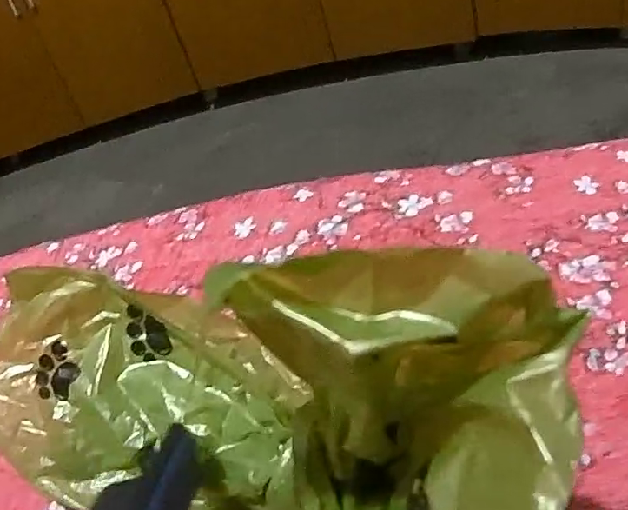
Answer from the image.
Find the difference in distance from the camera, the point at (144,460) versus the point at (469,468). Use cm. A rough figure will do.
Answer: 6cm.
How far away does the point at (527,106) sit from the point where this was shot, in cm? A rough figure will do.
Answer: 111cm.
Tell me the distance from the viewpoint to the point at (113,341). Use cm. A rough figure will do.
Answer: 14cm.
Which is further into the scene, the point at (10,76) or the point at (545,128)?
Answer: The point at (10,76).
In this picture, how far from the camera is the point at (212,181), in cm? A rough figure will do.
Answer: 120cm.
